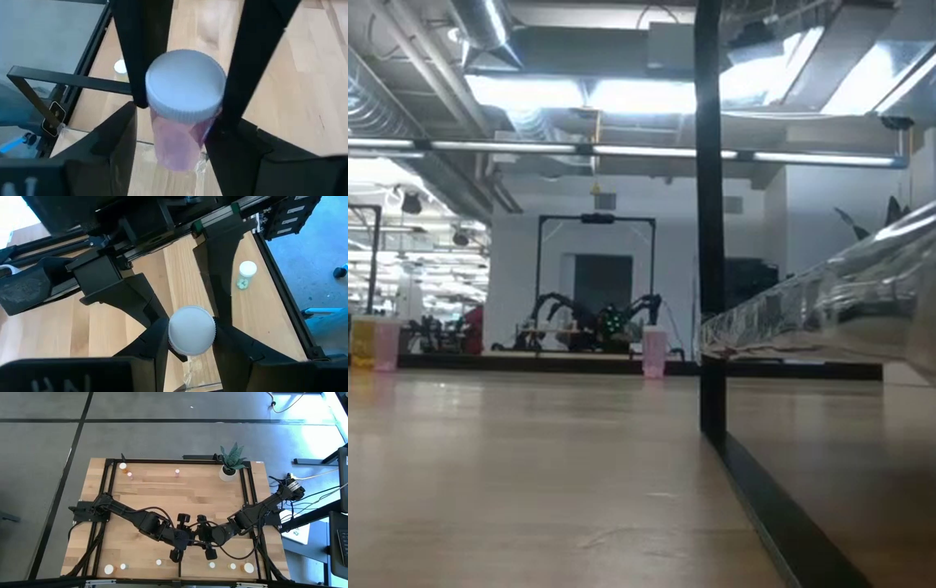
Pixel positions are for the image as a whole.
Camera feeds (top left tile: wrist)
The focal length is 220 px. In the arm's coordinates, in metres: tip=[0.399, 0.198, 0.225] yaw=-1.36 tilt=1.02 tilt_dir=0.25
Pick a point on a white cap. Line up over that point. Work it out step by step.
White cap: at (183, 99)
Where the gripper would land: (172, 110)
Error right in the image: about 0.001 m
Error up in the image: about -0.018 m (measured parallel to the ground, though from here the point appears above the landing spot)
Image right, in the arm's axes = (cos(yaw), sin(yaw)) = (cos(-1.36), sin(-1.36)) = (0.209, -0.978)
Image up, in the arm's axes = (-sin(yaw), cos(yaw)) = (0.978, 0.209)
Move = error right * image right + error up * image up = 0.001 * (0.209, -0.978) + (-0.018) * (0.978, 0.209) = (-0.017, -0.005) m
New position = tip + move = (0.399, 0.198) + (-0.017, -0.005) = (0.382, 0.193) m
Length of the move = sqrt((-0.017)^2 + (-0.005)^2) = 0.018 m
Lined up before the move (within 0.02 m)? 0.018 < 0.02, so yes
